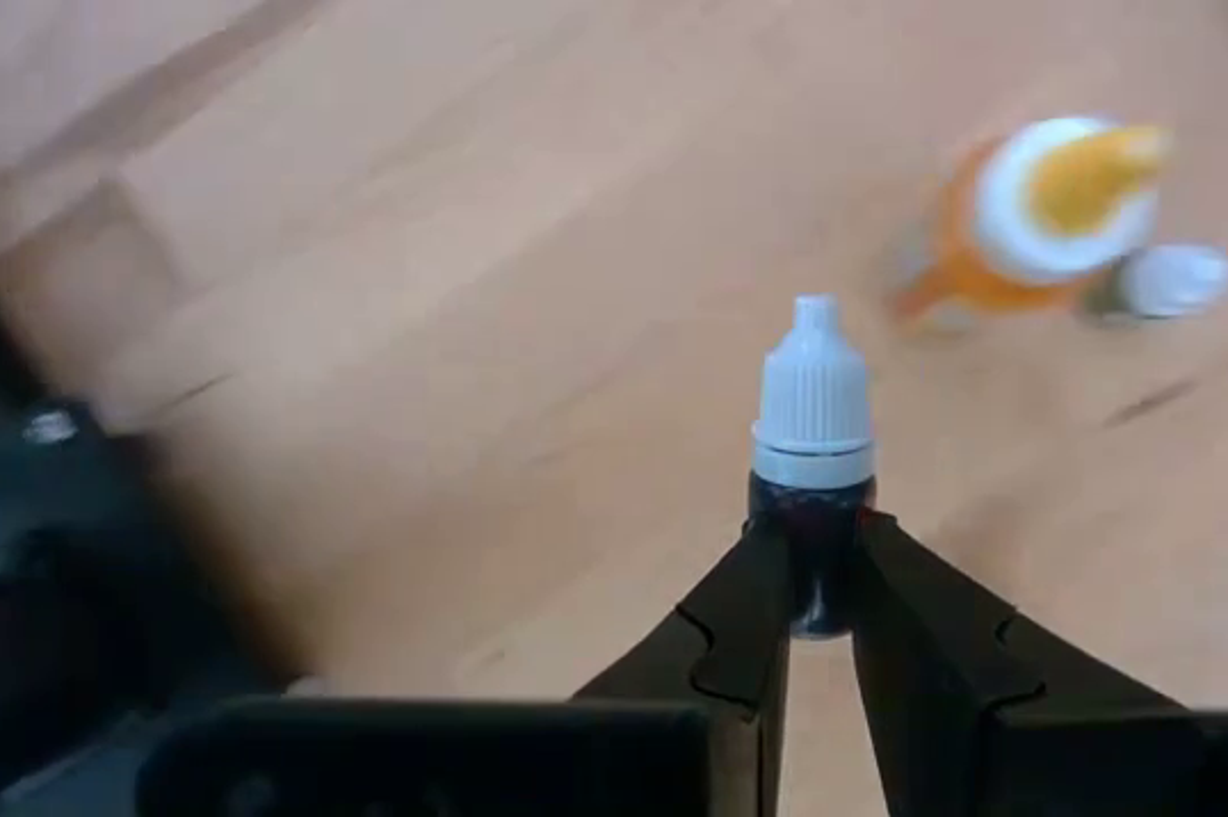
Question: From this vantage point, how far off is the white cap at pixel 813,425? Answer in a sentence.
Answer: It's about 10.1 centimeters away.

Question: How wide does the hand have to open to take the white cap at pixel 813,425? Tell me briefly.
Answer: About 1.4 centimeters across.

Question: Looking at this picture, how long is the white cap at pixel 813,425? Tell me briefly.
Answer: close to 2.8 centimeters

